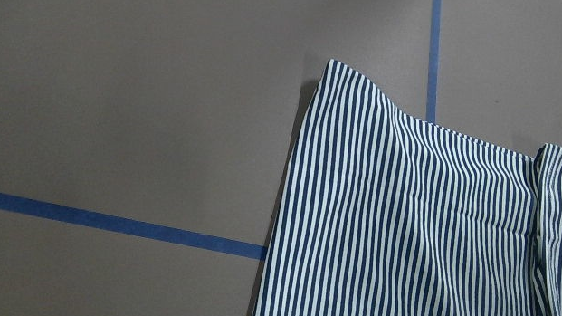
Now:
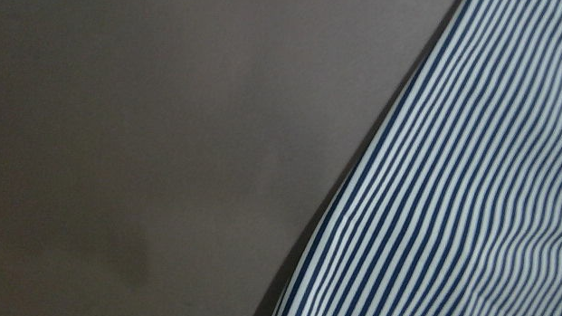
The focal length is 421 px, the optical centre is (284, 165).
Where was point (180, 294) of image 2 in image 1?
out of view
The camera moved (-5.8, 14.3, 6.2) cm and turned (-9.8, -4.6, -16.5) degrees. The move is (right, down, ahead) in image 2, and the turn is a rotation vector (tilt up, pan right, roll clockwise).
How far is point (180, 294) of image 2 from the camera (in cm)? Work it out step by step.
Match in image 1: out of view, so can't triangulate
Depth by eye ≈ 21.4 cm
